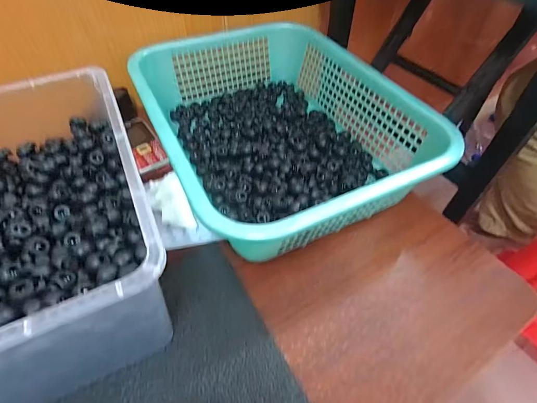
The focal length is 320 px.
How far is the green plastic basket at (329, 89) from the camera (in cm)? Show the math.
Opposite edges: (200, 221), (441, 113)
True span: about 35.2 cm
Span in pixels = sqrt((441 - 200)^2 + (221 - 113)^2) = 264 px
Distance = focal length * true span / span in pixels = 320 * 35.2 / 264 = 42.7 cm
